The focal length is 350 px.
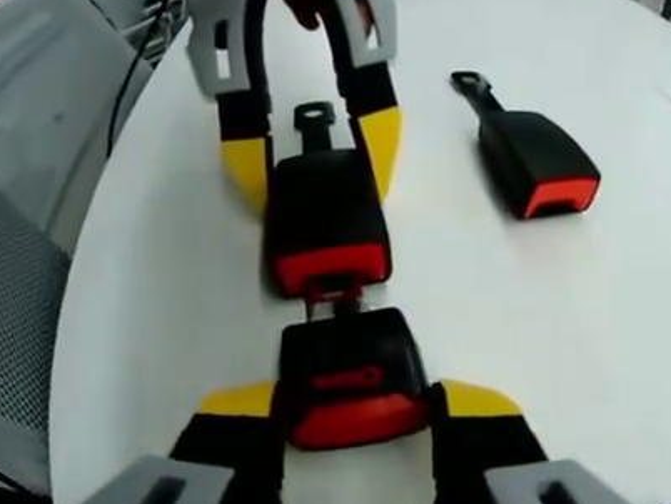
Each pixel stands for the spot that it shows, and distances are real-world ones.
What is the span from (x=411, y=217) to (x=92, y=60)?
37.0 cm

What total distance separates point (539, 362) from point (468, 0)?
502 mm

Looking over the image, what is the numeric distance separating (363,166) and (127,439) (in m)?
0.171

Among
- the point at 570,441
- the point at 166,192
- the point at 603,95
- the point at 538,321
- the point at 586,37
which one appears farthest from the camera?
the point at 586,37

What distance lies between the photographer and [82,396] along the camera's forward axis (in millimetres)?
134

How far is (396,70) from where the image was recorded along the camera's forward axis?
0.263 m

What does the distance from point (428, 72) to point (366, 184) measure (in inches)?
6.70

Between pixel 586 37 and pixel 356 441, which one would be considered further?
pixel 586 37

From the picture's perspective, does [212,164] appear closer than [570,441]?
No

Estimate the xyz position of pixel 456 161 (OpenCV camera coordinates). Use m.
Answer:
(0.072, -0.053, 0.195)

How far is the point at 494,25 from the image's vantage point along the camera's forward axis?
1.070 ft

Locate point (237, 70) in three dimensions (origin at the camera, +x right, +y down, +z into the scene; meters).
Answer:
(-0.043, -0.078, 0.135)

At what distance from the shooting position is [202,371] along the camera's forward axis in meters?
0.140

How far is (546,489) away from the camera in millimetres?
49

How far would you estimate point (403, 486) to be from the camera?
10.7cm

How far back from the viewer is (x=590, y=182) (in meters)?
0.142

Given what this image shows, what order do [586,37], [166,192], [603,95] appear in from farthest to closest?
[586,37] → [603,95] → [166,192]

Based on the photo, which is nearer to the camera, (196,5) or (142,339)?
(196,5)

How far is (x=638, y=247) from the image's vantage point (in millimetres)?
145

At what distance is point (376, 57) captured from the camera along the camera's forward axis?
0.140 metres

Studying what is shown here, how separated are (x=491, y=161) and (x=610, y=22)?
1.835 feet

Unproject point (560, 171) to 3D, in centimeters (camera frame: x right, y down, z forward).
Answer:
(11.0, -3.8, 14.4)

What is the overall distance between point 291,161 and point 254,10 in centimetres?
7.7
